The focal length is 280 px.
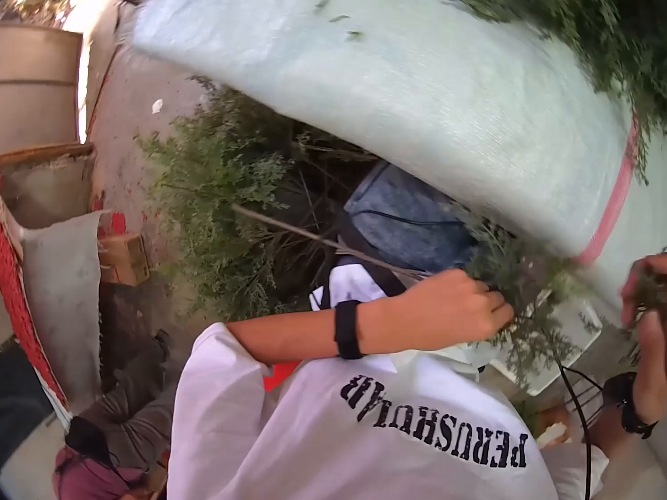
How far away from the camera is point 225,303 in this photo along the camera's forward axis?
2.339 ft

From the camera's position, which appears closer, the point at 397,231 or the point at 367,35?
the point at 367,35

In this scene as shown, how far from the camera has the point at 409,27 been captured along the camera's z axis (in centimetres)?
17.5

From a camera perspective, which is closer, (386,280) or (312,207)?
(386,280)

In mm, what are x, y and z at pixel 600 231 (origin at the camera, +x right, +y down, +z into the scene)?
(295, -19, 200)

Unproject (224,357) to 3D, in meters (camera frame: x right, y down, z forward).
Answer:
(-0.115, 0.113, 0.260)

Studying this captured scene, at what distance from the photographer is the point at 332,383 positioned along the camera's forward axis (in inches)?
9.40

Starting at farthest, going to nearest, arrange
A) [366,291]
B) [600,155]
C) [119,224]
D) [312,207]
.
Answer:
[119,224] > [312,207] > [366,291] > [600,155]

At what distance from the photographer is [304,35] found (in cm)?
18.7

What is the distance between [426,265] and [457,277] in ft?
0.257

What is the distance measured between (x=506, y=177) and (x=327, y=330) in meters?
0.227

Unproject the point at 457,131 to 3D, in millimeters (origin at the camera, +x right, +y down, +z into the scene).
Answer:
(103, -100, 201)

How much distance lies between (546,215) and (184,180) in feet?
1.920

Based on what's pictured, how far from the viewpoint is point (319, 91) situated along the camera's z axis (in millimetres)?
209

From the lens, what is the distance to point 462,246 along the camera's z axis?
30.9cm

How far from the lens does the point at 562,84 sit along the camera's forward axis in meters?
0.165

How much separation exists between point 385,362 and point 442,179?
0.655 feet

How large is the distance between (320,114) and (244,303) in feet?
2.146

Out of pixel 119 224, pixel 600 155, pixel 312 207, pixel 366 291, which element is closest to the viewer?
pixel 600 155

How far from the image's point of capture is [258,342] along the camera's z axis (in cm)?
28.2

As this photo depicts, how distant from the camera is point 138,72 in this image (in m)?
0.803

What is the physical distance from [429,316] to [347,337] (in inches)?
3.23

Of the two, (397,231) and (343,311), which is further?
(397,231)
